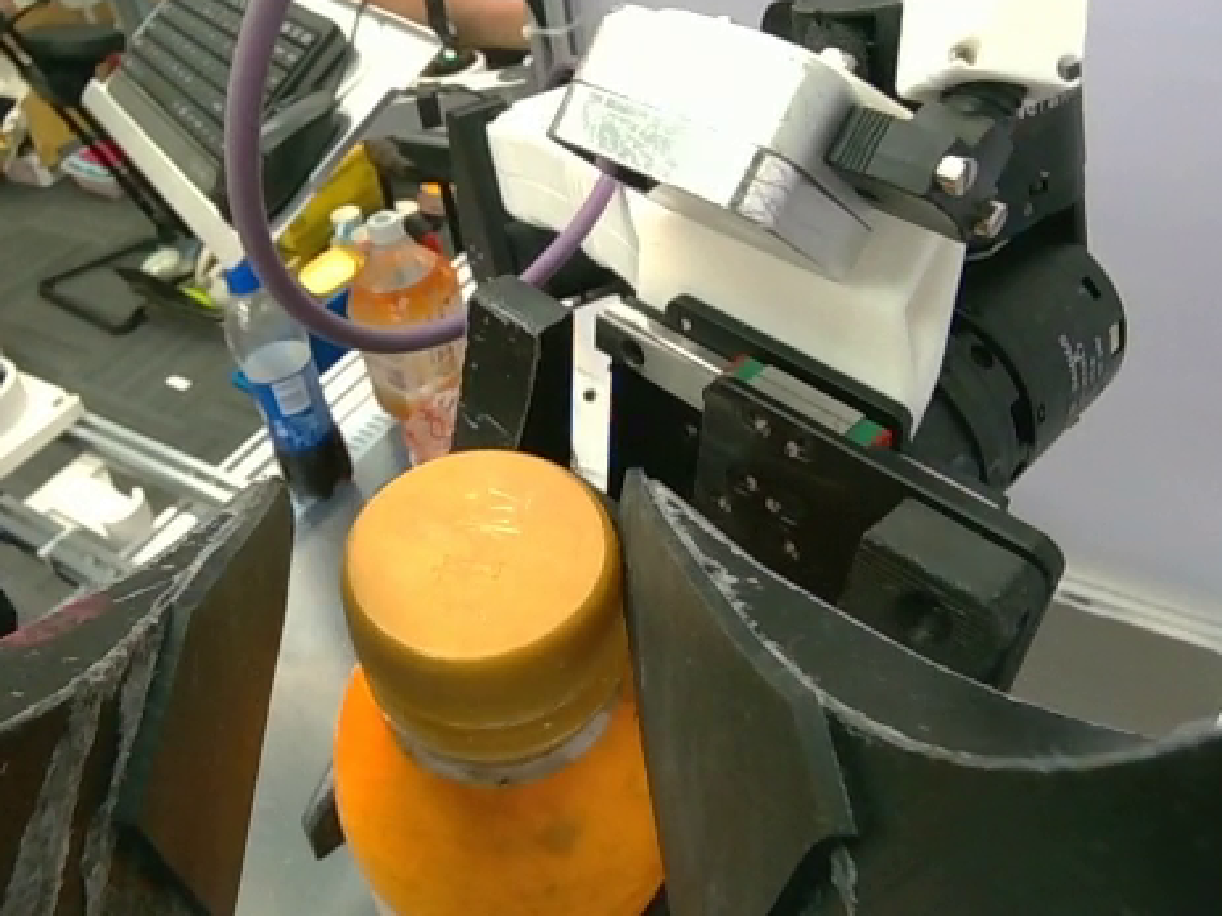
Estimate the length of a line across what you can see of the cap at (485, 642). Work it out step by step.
Real size ≈ 4.5 cm
Endpoints: (471, 452), (495, 765)
Size in the image = √((495 − 471)² + (765 − 452)²) = 314 px
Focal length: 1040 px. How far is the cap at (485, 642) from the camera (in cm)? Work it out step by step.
Distance = focal length × real size / size in the image = 1040 × 4.5 / 314 = 14.9 cm
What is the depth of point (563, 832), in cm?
15.1
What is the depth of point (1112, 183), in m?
0.604
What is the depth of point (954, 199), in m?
0.135
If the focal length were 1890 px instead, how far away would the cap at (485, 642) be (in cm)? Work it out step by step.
Distance = focal length × real size / size in the image = 1890 × 4.5 / 314 = 27.1 cm
